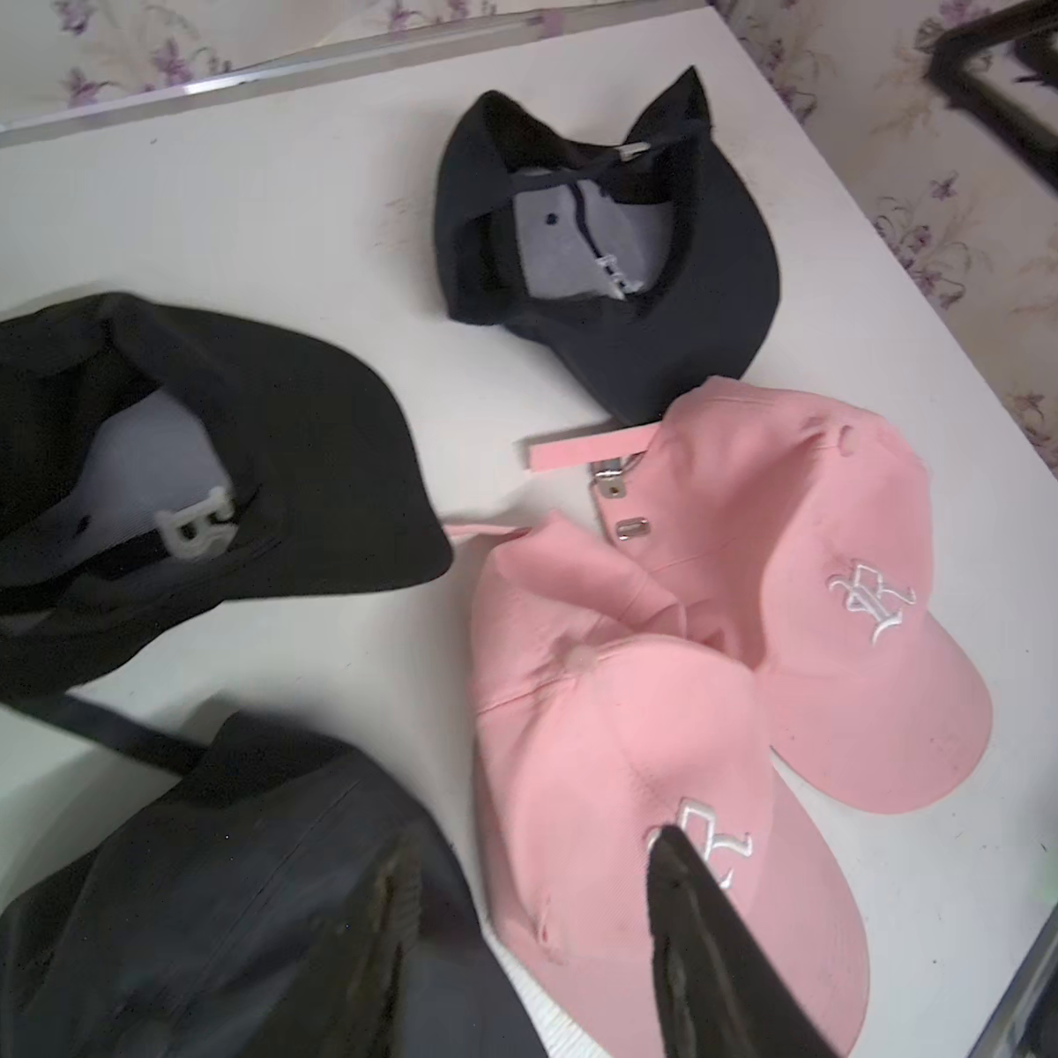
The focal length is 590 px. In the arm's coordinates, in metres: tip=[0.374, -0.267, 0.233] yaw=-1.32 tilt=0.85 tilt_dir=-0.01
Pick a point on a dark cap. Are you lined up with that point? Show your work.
Dark cap: pixel (599, 248)
Where the gripper would land, going straight down: (411, 785)
Error right in the picture ~ 0.107 m
Error up in the picture ~ 0.334 m
Picture right, in the arm's axes = (cos(yaw), sin(yaw)) = (cos(-1.32), sin(-1.32)) = (0.248, -0.969)
Picture up, in the arm's axes = (-sin(yaw), cos(yaw)) = (0.969, 0.248)
Move = error right * picture right + error up * picture up = 0.107 * (0.248, -0.969) + 0.334 * (0.969, 0.248) = (0.350, -0.021) m
Goal = tip + move = (0.374, -0.267) + (0.350, -0.021) = (0.724, -0.288) m
Distance to move = sqrt(0.350**2 + (-0.021)**2) = 0.351 m
Lined up (within 0.02 m)? 0.351 >= 0.02, so no
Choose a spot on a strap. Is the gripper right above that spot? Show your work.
Strap: pixel (622, 443)
Where the gripper would land, going straight down: (411, 785)
Error right in the picture ~ 0.117 m
Error up in the picture ~ 0.188 m
Picture right, in the arm's axes = (cos(yaw), sin(yaw)) = (cos(-1.32), sin(-1.32)) = (0.248, -0.969)
Picture up, in the arm's axes = (-sin(yaw), cos(yaw)) = (0.969, 0.248)
Move = error right * picture right + error up * picture up = 0.117 * (0.248, -0.969) + 0.188 * (0.969, 0.248) = (0.211, -0.067) m
Goal = tip + move = (0.374, -0.267) + (0.211, -0.067) = (0.585, -0.334) m
Distance to move = sqrt(0.211**2 + (-0.067)**2) = 0.221 m
Lined up (within 0.02 m)? 0.221 >= 0.02, so no
